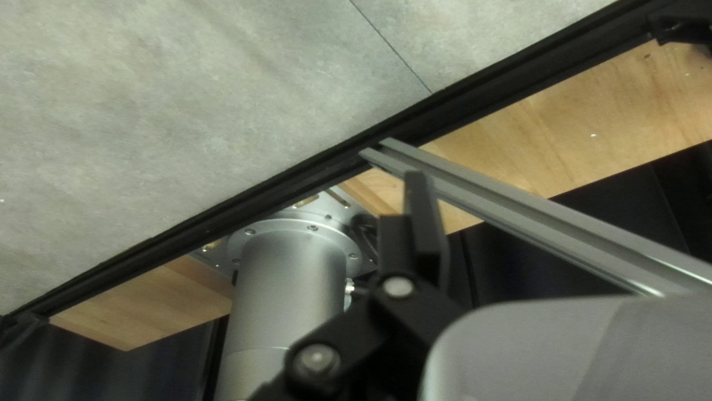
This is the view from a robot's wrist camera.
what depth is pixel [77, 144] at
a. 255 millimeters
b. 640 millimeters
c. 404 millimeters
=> c
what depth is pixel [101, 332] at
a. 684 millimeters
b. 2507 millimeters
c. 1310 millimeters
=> a
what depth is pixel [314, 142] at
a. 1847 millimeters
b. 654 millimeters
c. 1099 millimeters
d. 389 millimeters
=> d
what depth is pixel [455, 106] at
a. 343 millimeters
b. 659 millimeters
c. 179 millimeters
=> a
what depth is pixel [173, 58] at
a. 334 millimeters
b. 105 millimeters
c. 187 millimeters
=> a
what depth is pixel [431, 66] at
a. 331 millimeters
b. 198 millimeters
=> a
